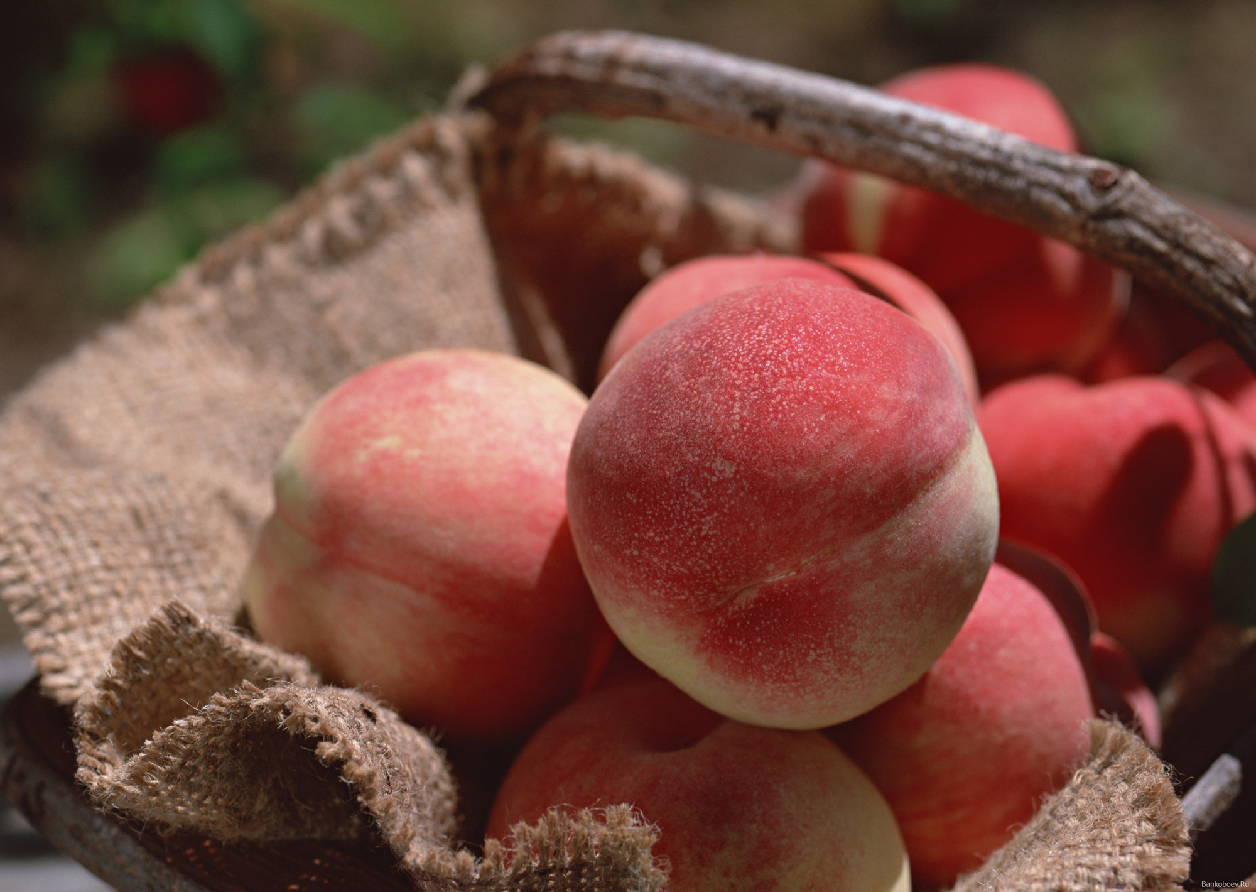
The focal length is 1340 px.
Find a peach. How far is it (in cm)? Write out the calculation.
Pixel: (782, 501)
Opposite edges: (763, 286), (805, 727)
Size in the image = √((805 - 763)² + (727 - 286)²) = 443 px
Physical size ≈ 7.6 cm
Depth = focal length × physical size / size in the image = 1340 × 7.6 / 443 = 23.0 cm
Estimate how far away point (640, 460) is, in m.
0.230
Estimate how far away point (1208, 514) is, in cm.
29.4
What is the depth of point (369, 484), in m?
0.255
